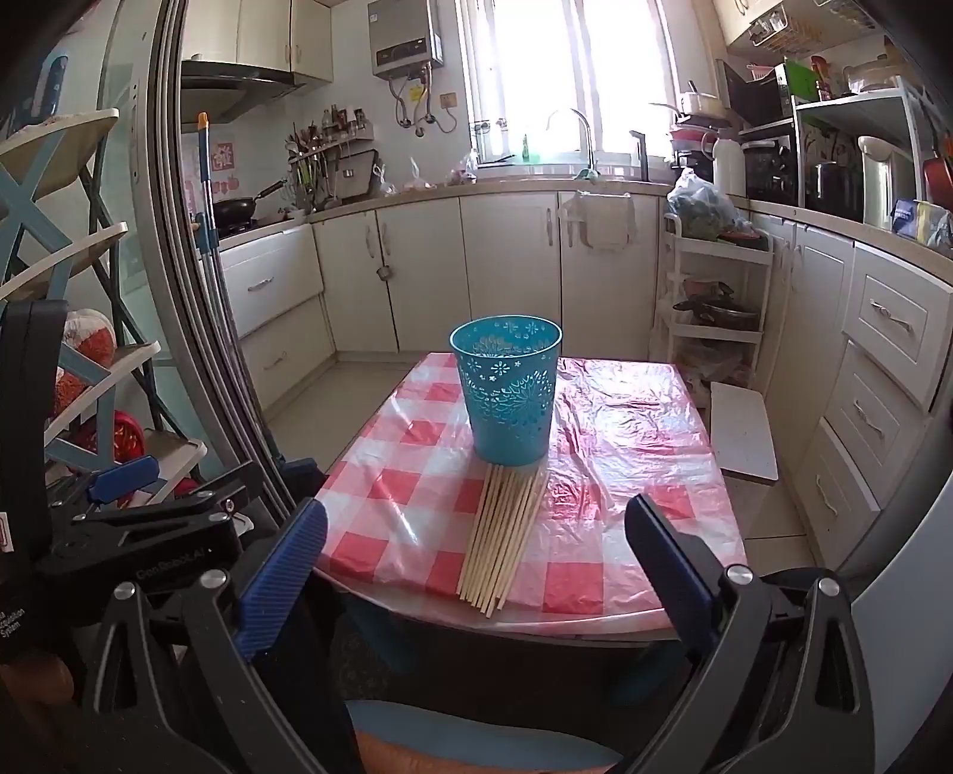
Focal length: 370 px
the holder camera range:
39 centimetres
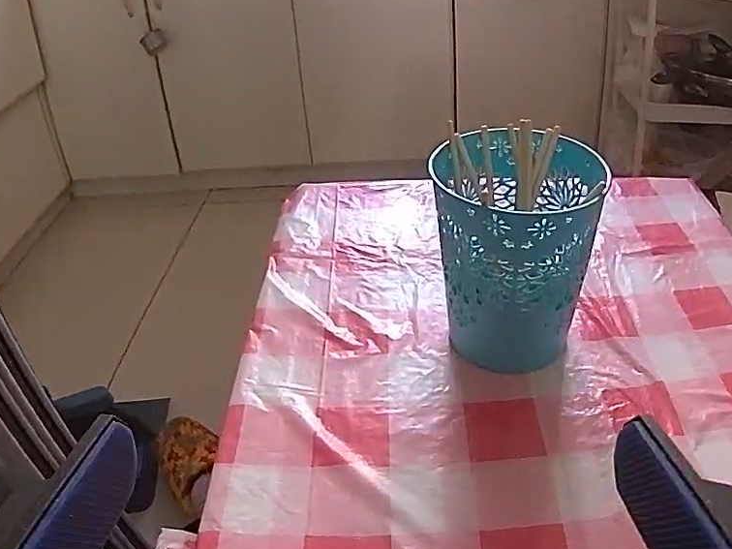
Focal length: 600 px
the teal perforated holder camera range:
38 centimetres
